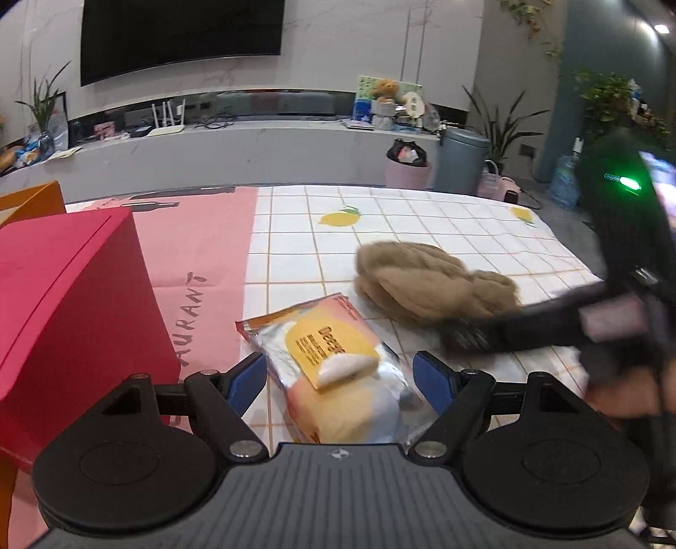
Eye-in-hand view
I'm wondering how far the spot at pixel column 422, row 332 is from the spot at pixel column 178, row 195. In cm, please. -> Approximately 38.7 centimetres.
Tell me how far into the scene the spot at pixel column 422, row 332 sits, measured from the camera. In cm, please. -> Approximately 24.4 centimetres.
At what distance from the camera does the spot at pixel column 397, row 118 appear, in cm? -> Approximately 156.5 centimetres.
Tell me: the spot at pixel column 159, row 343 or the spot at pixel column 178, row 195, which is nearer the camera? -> The spot at pixel column 159, row 343.
